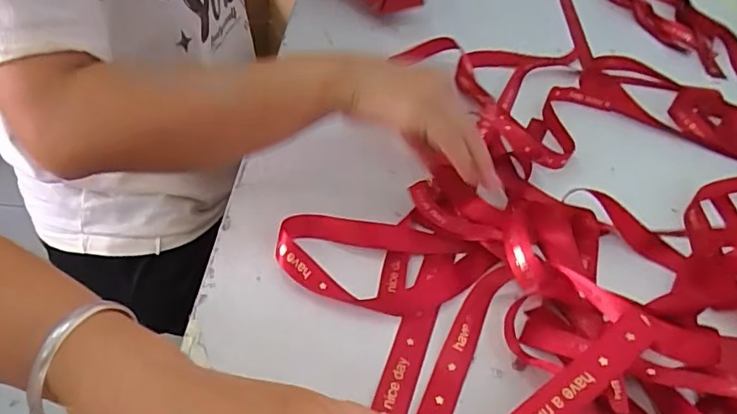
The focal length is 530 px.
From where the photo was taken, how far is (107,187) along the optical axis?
0.550 metres

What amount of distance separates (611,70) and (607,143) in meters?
0.137

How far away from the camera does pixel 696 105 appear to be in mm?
554

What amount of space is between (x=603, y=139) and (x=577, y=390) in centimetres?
31.6

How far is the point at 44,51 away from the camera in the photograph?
1.088 feet

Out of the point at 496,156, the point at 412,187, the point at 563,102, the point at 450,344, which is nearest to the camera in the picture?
the point at 450,344

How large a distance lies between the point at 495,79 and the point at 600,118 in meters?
0.127

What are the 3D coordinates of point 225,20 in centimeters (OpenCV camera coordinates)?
(-16.5, -21.5, 59.5)

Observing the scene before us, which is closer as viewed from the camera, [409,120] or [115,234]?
[409,120]

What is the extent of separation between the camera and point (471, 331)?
0.348m

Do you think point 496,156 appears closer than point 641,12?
Yes

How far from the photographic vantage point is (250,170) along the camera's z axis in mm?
447

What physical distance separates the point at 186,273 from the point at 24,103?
0.888 ft

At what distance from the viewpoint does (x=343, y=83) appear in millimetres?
354

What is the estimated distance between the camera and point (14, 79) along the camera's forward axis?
0.330 metres

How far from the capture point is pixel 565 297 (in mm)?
345

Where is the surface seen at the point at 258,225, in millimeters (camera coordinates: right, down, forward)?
(-84, 14, 404)

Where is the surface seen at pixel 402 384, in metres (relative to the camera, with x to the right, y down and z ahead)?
(0.020, 0.105, 0.320)

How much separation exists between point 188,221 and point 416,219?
0.976 ft

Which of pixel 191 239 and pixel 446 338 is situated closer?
pixel 446 338

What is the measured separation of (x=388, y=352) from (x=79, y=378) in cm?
18.6

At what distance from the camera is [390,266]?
1.259 ft

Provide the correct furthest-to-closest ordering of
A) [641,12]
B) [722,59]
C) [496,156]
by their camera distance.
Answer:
[641,12] → [722,59] → [496,156]
